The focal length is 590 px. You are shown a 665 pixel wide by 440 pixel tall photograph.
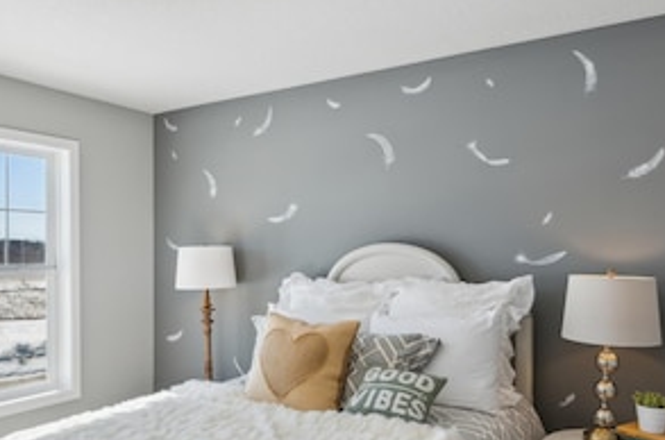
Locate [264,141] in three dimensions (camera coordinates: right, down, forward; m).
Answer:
(-0.46, -0.50, 3.84)

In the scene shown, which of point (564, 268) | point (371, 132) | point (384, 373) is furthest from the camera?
point (371, 132)

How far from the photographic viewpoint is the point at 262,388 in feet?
8.28

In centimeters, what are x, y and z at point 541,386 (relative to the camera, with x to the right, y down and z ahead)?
(98, 81, 283)

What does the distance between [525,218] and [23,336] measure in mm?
3028

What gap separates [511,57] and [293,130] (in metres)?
1.34

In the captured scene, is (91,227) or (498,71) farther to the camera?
(91,227)

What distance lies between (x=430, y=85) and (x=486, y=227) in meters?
0.84

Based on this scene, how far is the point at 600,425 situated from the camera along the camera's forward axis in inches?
92.5

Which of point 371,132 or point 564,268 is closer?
point 564,268

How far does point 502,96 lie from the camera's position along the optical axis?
3071 millimetres

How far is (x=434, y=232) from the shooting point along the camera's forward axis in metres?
3.21

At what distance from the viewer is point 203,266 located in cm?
359

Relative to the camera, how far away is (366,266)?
3.30m

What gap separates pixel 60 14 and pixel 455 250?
2.19 metres

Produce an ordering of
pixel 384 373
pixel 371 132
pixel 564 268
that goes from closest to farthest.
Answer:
pixel 384 373
pixel 564 268
pixel 371 132

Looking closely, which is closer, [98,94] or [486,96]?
[486,96]

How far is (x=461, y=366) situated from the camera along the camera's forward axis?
2.53 meters

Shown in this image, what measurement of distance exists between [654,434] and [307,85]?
8.46 feet

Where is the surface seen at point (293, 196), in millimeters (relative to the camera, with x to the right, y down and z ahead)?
(-259, -138, 3710)

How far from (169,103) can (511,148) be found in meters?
2.29

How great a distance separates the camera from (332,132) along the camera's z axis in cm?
359

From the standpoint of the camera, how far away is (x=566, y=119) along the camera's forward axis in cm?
290
